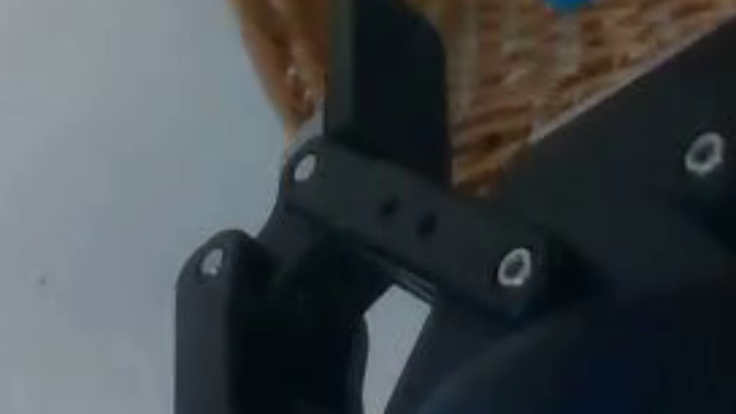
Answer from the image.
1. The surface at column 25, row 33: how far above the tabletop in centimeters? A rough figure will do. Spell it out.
Zero centimetres.
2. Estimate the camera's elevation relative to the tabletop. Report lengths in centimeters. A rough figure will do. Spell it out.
Thirty-three centimetres.
